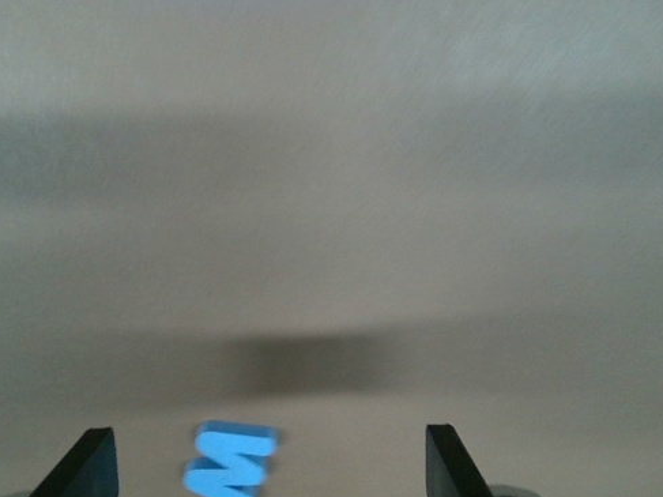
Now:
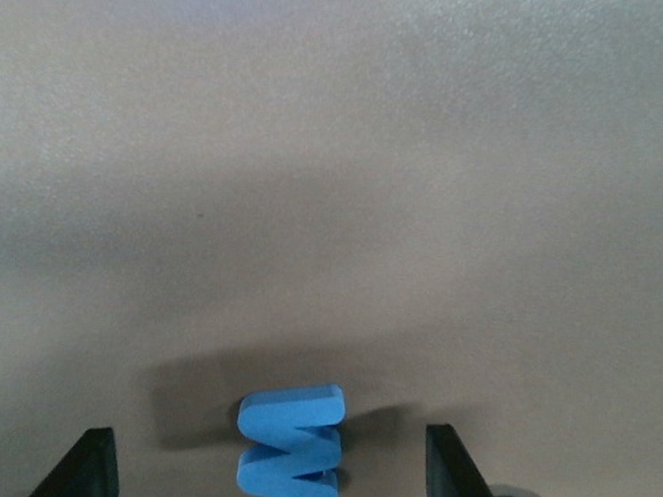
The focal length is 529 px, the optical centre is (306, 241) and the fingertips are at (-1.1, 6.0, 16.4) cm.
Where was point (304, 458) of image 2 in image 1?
[236, 474]
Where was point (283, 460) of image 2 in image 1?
[221, 473]
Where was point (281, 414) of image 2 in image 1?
[228, 441]
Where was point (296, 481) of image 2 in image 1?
[226, 488]
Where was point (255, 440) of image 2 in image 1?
[205, 455]
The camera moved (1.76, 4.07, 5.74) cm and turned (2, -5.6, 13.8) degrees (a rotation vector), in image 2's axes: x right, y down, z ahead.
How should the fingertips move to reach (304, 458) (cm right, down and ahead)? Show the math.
Same point in image 1: (236, 474)
Lens distortion: small
Without the rotation = (236, 474) rotated by (-2, 5.6, -13.8) degrees = (347, 499)
Disparity in x = 347 - 304 = 43 px
Pixels from centre = 347 - 306 = 41 px
Depth = (focal length · move right - pixels from centre · move ahead) / disparity = (529 · 1.76 - 41 · 5.74) / 43 = (931.04 - 235.34) / 43 = 695.7 / 43 = 16.2 cm
Right of the camera = (x - centre x) · depth / focal length = (304 - 306) · 16.2 / 529 = -0.1 cm
Down from the camera = (y - centre y) · depth / focal length = (458 - 241) · 16.2 / 529 = 6.6 cm
From the fingertips = (right, down, depth) - fingertips = (-0.1, 6.6, 16.2) - (-1.1, 6.0, 16.4) = (1.0, 0.6, -0.2) cm
Between the fingers? yes
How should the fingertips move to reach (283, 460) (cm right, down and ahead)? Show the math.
Same point in image 1: (221, 473)
Lens distortion: small
Without the rotation = (221, 473) rotated by (-2, 5.6, -13.8) degrees = (332, 501)
Disparity in x = 332 - 283 = 49 px
Pixels from centre = 332 - 306 = 26 px
Depth = (focal length · move right - pixels from centre · move ahead) / disparity = (529 · 1.76 - 26 · 5.74) / 49 = (931.04 - 149.24) / 49 = 781.8 / 49 = 16.0 cm
Right of the camera = (x - centre x) · depth / focal length = (283 - 306) · 16.0 / 529 = -0.7 cm
Down from the camera = (y - centre y) · depth / focal length = (460 - 241) · 16.0 / 529 = 6.6 cm
From the fingertips = (right, down, depth) - fingertips = (-0.7, 6.6, 16.0) - (-1.1, 6.0, 16.4) = (0.4, 0.6, -0.4) cm
Between the fingers? yes
